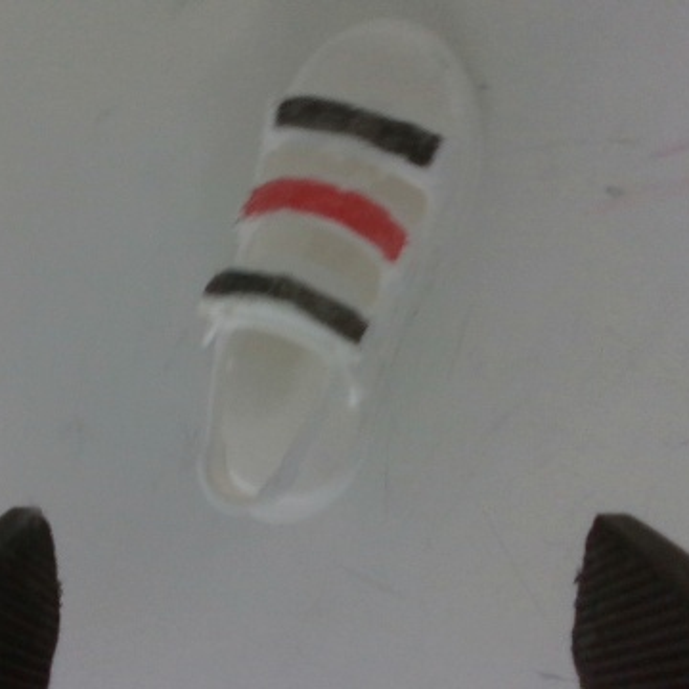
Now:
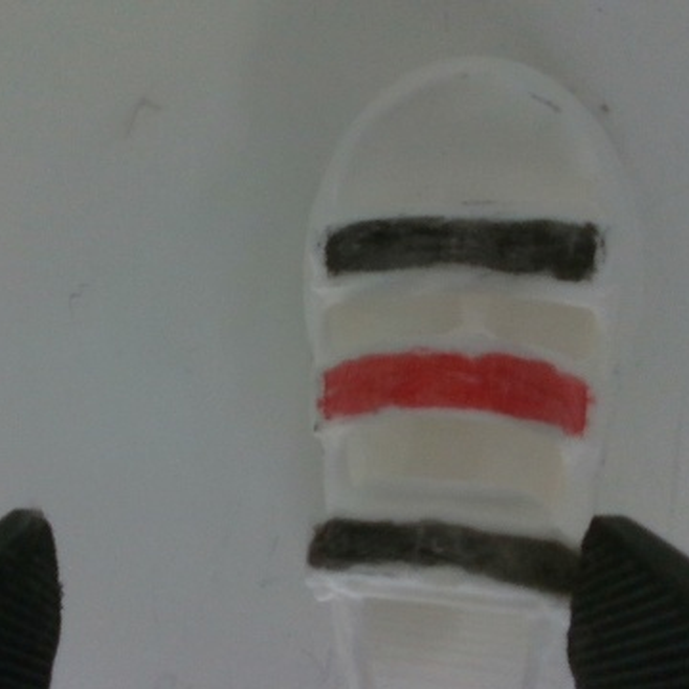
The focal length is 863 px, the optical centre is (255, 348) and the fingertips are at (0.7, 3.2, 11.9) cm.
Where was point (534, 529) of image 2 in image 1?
[345, 301]
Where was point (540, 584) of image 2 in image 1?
[337, 328]
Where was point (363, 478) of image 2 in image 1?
[255, 253]
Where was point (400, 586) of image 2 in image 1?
[256, 313]
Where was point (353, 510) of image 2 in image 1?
[242, 265]
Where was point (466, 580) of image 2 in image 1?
[296, 314]
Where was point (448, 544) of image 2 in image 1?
[290, 288]
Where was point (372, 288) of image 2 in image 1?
[300, 139]
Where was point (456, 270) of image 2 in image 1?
[352, 139]
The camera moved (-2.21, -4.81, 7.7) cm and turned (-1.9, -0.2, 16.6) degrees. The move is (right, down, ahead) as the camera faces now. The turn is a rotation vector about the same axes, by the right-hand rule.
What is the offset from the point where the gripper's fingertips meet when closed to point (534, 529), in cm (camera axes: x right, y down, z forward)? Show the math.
In image 1: (345, 301)
Lens distortion: small
With the camera's turn undone = (345, 301) rotated by (1.9, 0.2, -16.6) degrees = (327, 248)
Parallax in y = 248 - 529 = -281 px
Pixels from centre = 248 - 348 = -100 px
Depth = (focal length * move down - pixels from centre * move ahead) / parallax = (863 * (-4.81) - (-100) * 7.7) / (-281) = (-4151.03 - (-770)) / (-281) = -3381.03 / (-281) = 12.0 cm
Right of the camera = (x - centre x) * depth / focal length = (534 - 255) * 12.0 / 863 = 3.9 cm
Down from the camera = (y - centre y) * depth / focal length = (529 - 348) * 12.0 / 863 = 2.5 cm
Offset = (right, down, depth) - fingertips = (3.9, 2.5, 12.0) - (0.7, 3.2, 11.9) = (3.2, -0.7, 0.1) cm
Between the fingers? maybe
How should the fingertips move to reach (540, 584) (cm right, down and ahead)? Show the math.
In image 1: (337, 328)
Lens distortion: small
With the camera's turn undone = (337, 328) rotated by (1.9, 0.2, -16.6) degrees = (327, 277)
Parallax in y = 277 - 584 = -307 px
Pixels from centre = 277 - 348 = -71 px
Depth = (focal length * move down - pixels from centre * move ahead) / parallax = (863 * (-4.81) - (-71) * 7.7) / (-307) = (-4151.03 - (-546.7)) / (-307) = -3604.33 / (-307) = 11.7 cm
Right of the camera = (x - centre x) * depth / focal length = (540 - 255) * 11.7 / 863 = 3.9 cm
Down from the camera = (y - centre y) * depth / focal length = (584 - 348) * 11.7 / 863 = 3.2 cm
Offset = (right, down, depth) - fingertips = (3.9, 3.2, 11.7) - (0.7, 3.2, 11.9) = (3.2, 0.0, -0.2) cm
Between the fingers? maybe
